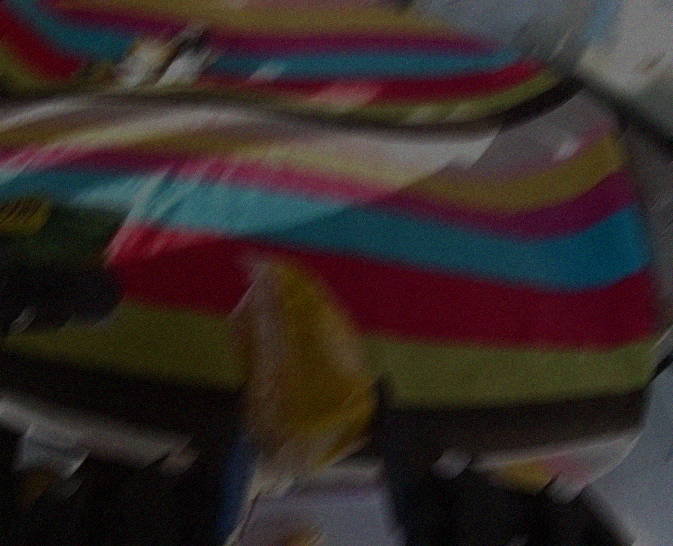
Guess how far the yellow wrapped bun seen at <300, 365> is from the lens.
The scene depth at the yellow wrapped bun seen at <300, 365> is 111mm.

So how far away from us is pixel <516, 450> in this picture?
As far as I can tell, pixel <516, 450> is 203mm from the camera.

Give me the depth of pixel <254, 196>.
From where the picture was taken, pixel <254, 196> is about 281mm away.

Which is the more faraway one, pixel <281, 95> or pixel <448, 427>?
Given pixel <281, 95> and pixel <448, 427>, the farther one from the lens is pixel <281, 95>.

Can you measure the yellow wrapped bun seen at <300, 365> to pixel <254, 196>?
The distance separating the yellow wrapped bun seen at <300, 365> and pixel <254, 196> is roughly 197mm.

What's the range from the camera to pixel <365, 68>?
The z-distance from the camera to pixel <365, 68> is 532mm.

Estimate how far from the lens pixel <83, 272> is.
As far as I can tell, pixel <83, 272> is 94mm from the camera.

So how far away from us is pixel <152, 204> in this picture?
The distance from the camera to pixel <152, 204> is 246mm.

